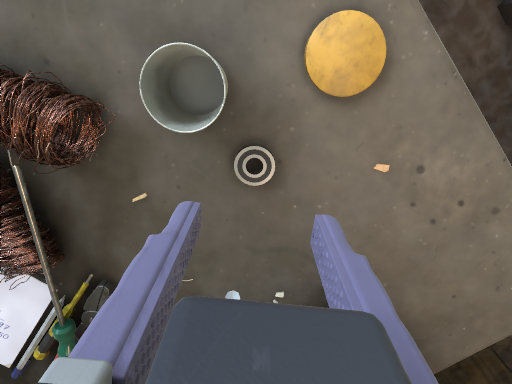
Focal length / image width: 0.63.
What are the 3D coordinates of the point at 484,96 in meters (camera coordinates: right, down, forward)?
(0.685, -0.286, 0.985)

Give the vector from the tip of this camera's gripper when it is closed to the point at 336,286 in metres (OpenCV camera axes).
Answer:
(0.028, 0.018, -0.050)

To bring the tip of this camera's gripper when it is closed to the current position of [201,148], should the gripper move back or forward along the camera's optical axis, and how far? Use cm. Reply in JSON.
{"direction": "forward", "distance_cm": 11.8}

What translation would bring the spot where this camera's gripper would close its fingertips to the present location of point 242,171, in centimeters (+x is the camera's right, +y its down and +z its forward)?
(-1.2, -3.3, 11.4)

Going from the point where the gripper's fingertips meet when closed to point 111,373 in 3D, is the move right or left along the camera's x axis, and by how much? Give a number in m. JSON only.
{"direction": "left", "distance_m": 0.031}

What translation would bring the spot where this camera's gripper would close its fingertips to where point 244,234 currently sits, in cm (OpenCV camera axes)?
(-1.1, 2.5, 14.6)

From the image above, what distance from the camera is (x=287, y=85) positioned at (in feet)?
0.875

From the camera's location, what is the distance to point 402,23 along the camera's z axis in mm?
250

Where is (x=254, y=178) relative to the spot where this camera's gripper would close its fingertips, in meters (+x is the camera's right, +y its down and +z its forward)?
(-0.002, -0.028, 0.116)

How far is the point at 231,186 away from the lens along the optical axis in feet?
0.976

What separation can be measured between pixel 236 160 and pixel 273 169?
32 mm

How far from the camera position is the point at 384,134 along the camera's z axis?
28.0cm

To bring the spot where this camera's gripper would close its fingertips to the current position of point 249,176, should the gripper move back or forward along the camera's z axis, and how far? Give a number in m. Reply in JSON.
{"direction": "forward", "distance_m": 0.115}

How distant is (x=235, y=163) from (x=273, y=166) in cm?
3.2

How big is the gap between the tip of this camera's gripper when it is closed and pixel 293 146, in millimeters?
133

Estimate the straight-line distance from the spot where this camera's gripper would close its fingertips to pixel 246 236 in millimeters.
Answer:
150

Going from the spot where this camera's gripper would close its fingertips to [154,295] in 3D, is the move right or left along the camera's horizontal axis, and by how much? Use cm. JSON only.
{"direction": "left", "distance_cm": 3.0}

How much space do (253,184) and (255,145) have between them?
34 millimetres

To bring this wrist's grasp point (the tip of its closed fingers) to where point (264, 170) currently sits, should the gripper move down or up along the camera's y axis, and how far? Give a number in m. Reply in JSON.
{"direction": "up", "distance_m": 0.034}

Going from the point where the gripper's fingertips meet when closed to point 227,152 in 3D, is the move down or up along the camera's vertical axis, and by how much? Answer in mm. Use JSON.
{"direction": "up", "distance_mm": 50}
